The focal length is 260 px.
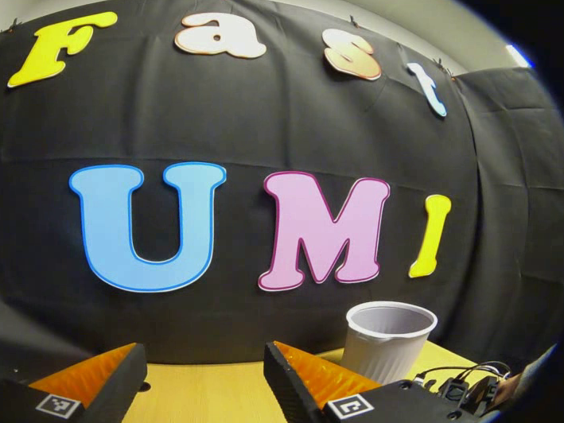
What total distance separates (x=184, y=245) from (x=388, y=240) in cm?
50.9

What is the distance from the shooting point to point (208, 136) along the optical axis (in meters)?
0.485

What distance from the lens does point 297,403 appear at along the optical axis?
74 mm

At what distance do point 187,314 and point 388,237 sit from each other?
0.542 m

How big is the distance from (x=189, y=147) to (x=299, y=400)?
49.5cm

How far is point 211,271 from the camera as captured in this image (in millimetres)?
484

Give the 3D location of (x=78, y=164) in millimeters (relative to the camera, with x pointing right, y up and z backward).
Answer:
(-394, 121, -380)

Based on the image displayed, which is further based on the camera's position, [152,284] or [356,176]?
[356,176]

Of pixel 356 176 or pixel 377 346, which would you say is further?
pixel 356 176

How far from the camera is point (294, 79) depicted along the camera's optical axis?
0.566 meters

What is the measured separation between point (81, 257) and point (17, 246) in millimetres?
180

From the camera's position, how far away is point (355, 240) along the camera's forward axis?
598 millimetres

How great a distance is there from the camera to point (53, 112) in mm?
355

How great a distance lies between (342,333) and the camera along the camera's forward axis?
0.640 metres

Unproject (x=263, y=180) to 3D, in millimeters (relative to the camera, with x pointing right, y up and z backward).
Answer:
(-36, 72, -522)

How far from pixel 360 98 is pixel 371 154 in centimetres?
18.3

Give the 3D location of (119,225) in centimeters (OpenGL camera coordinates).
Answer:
(-30.6, -2.7, -41.1)

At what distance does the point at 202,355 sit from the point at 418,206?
74.7cm

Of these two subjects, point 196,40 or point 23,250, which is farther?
point 196,40

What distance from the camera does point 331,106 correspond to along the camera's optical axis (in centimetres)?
59.1

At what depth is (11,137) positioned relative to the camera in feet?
1.008
